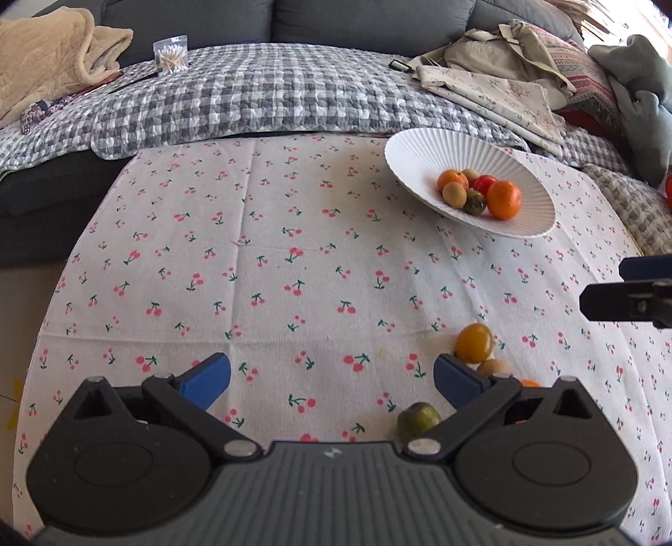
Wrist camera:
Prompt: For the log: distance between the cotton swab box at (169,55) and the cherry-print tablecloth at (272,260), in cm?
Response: 53.2 cm

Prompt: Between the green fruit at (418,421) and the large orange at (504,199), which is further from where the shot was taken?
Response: the large orange

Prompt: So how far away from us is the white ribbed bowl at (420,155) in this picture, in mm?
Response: 354 mm

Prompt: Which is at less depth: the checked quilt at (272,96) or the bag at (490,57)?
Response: the checked quilt

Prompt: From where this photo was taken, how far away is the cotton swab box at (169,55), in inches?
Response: 17.0 in

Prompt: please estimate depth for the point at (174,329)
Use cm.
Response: 21.3 cm

